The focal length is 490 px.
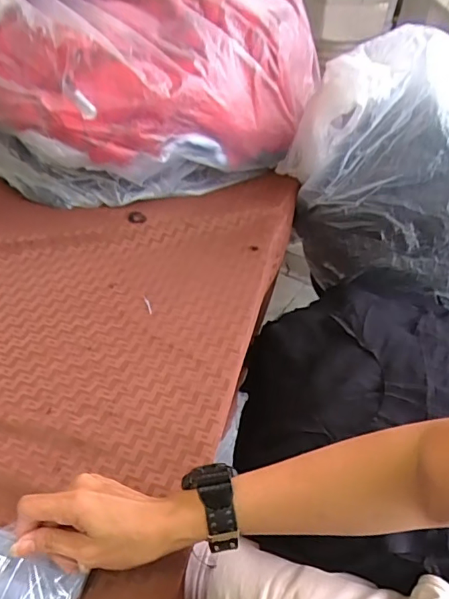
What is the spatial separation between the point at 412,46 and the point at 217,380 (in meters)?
0.55

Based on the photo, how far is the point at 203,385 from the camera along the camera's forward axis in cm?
54.8

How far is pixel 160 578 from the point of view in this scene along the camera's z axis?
0.39 m

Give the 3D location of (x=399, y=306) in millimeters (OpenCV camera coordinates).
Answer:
(244, 14, 713)

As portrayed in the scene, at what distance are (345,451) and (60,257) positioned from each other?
0.48 meters

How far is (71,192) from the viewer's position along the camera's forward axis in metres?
0.75

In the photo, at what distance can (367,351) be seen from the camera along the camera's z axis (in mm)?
613

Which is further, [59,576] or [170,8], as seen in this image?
[170,8]

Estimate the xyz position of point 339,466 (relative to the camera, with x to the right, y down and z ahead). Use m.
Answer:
(0.090, 0.133, 0.379)

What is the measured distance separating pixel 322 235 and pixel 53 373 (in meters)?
0.50

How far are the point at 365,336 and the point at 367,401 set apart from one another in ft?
0.37

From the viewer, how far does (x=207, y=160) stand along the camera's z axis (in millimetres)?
761

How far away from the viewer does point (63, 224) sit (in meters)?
0.73

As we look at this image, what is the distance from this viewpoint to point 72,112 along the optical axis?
2.101ft

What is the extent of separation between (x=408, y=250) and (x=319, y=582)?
0.50 metres

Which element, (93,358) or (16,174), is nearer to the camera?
(93,358)

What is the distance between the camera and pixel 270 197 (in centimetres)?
83.0

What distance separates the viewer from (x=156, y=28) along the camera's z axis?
70.5 cm

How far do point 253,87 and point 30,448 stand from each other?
1.925 ft

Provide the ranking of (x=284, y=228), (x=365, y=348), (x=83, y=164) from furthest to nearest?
(x=284, y=228)
(x=83, y=164)
(x=365, y=348)

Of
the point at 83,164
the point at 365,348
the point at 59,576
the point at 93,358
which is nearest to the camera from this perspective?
the point at 59,576

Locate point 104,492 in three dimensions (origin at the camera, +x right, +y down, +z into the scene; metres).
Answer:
(-0.096, 0.155, 0.369)

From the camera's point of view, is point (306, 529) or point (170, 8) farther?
point (170, 8)
